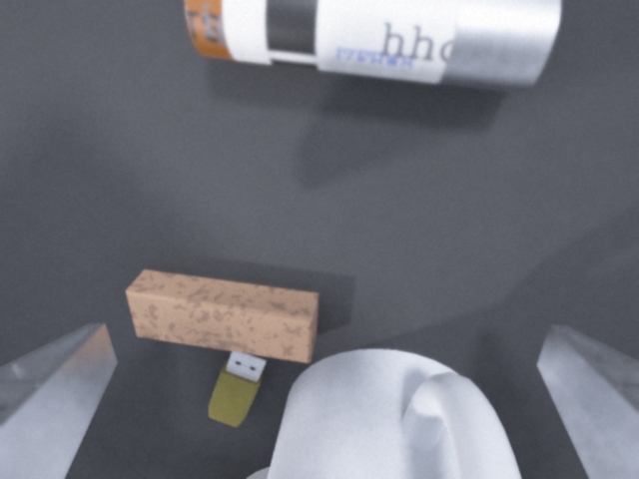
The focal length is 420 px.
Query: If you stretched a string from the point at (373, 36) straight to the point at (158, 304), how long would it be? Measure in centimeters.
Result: 9.5
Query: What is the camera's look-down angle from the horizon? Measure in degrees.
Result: 58
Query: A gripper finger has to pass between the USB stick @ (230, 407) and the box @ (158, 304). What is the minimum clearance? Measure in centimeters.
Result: 0.6
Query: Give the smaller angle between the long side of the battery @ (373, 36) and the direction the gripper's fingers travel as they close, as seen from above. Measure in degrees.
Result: 5
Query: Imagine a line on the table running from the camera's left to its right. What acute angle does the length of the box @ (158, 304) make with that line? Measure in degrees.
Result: 3
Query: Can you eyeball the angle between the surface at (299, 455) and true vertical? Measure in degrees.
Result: 0
